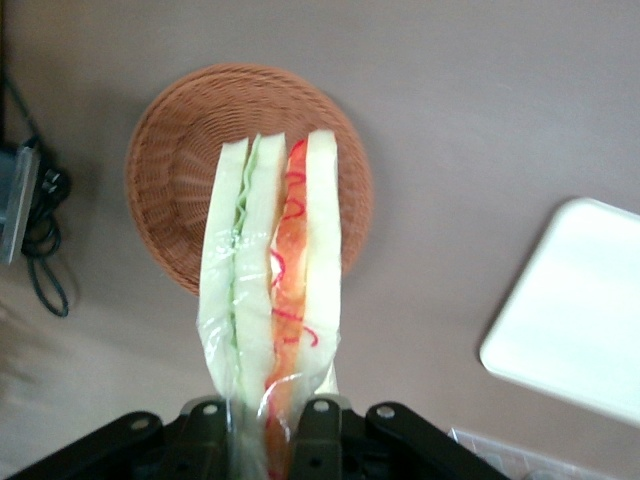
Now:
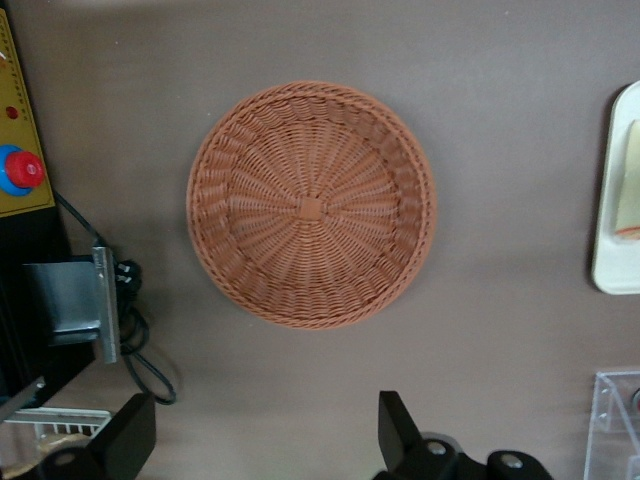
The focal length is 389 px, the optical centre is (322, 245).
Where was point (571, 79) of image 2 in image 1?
[534, 171]
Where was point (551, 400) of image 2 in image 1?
hidden
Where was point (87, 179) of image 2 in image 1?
[42, 72]
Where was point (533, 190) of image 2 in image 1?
[461, 256]
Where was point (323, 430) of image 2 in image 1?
[197, 391]
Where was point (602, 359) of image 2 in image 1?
[460, 420]
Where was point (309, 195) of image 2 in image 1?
hidden
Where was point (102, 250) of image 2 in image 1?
[29, 152]
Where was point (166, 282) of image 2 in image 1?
[93, 204]
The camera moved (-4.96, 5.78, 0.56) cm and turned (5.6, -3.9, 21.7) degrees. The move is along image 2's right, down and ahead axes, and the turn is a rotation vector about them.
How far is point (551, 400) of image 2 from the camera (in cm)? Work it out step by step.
Match in image 1: hidden, so can't triangulate
Depth by eye ≈ 56.4 cm
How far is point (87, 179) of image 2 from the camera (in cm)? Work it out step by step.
Match in image 1: (42, 72)
Lens distortion: small
Corrected for the turn = (42, 72) rotated by (-5.6, 3.9, -21.7) degrees = (52, 223)
Shift in y = 223 - 179 = 44 px
Pixels from centre = 223 - 245 = -22 px
Depth = (focal length * move down - pixels from centre * move ahead) / shift = (389 * 5.78 - (-22) * 0.56) / 44 = (2248.42 - (-12.32)) / 44 = 2260.74 / 44 = 51.4 cm
